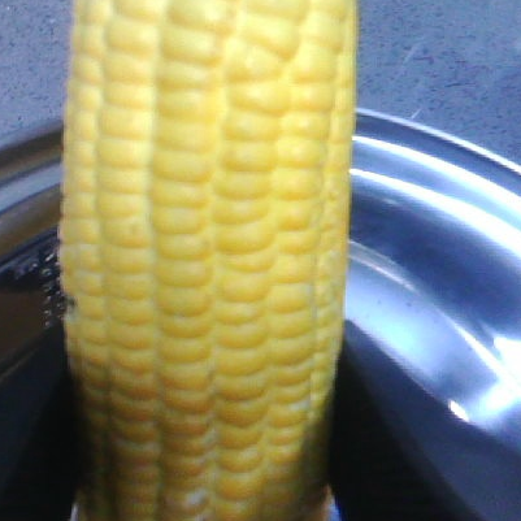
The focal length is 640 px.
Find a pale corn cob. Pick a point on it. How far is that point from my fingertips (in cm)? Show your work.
Where the fingertips would meet: at (201, 366), depth ~ 12.0 cm
Pale corn cob: at (211, 104), depth ~ 8.3 cm
Forward = object depth - fingertip depth = 8.3 - 12.0 = -3.7 cm
Right of the fingertips ~ 0.1 cm
Down from the fingertips ~ -4.3 cm
Distance = sqrt(forward**2 + right**2 + down**2) = sqrt((-3.7)**2 + 0.1**2 + (-4.3)**2) = 5.7 cm
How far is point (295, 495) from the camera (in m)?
0.10
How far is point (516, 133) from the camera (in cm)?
36.3
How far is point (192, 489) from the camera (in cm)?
9.5
